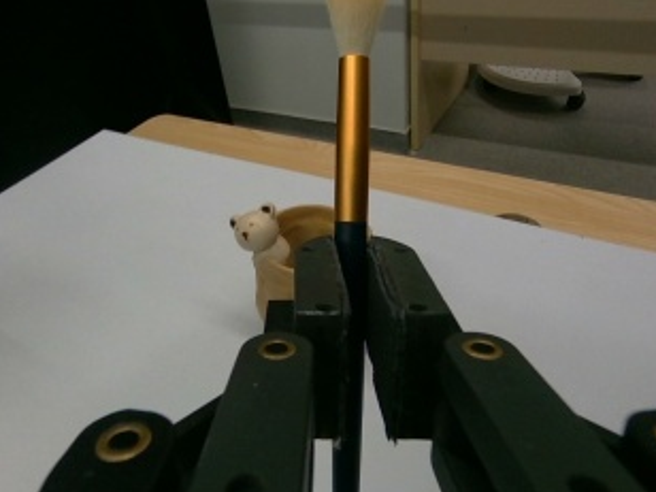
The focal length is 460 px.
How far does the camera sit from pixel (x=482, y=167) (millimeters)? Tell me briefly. The estimated depth of pixel (x=482, y=167) from the camera is 1564 millimeters.
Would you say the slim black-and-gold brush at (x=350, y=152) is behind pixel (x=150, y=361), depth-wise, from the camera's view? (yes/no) No.
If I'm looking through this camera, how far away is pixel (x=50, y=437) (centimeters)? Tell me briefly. From the lens, pixel (x=50, y=437) is about 29.2 centimeters away.
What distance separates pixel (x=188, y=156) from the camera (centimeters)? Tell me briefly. From the lens, pixel (x=188, y=156) is about 55.4 centimeters away.
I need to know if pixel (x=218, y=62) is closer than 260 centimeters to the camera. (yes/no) Yes.
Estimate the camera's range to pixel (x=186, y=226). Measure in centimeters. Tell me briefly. Pixel (x=186, y=226) sits 44.9 centimeters from the camera.
